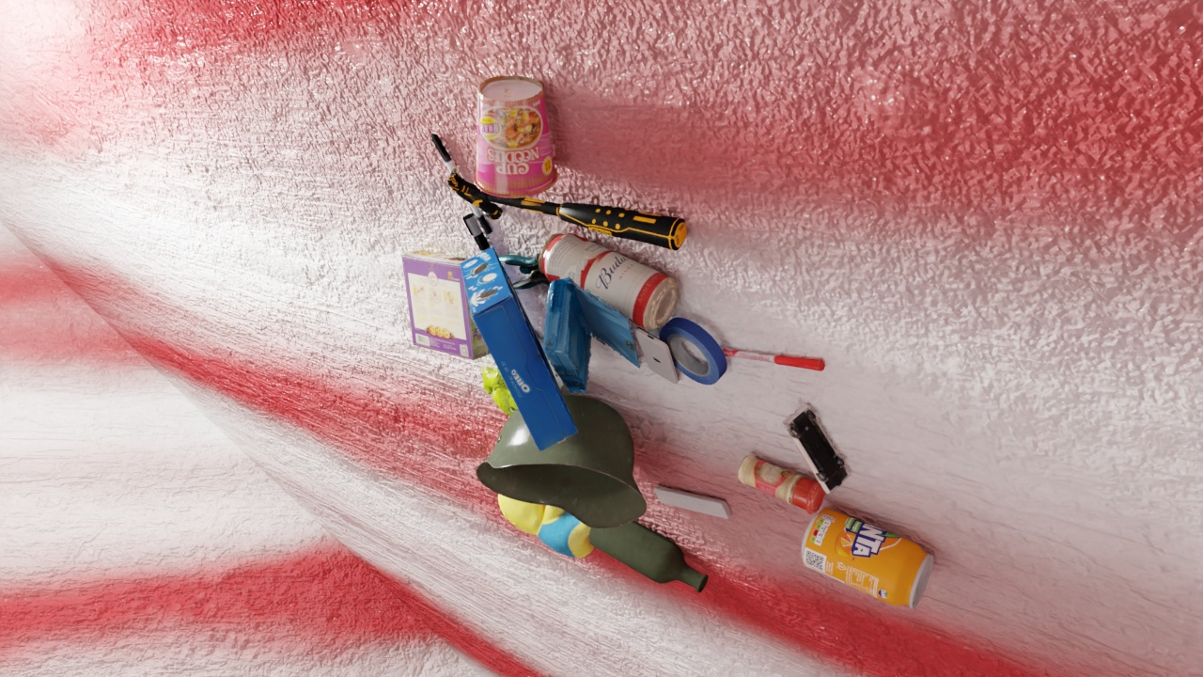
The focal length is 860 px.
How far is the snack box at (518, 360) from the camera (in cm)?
109.6
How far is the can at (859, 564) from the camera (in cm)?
105.9
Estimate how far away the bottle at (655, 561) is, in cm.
142.2
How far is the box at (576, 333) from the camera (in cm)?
106.2
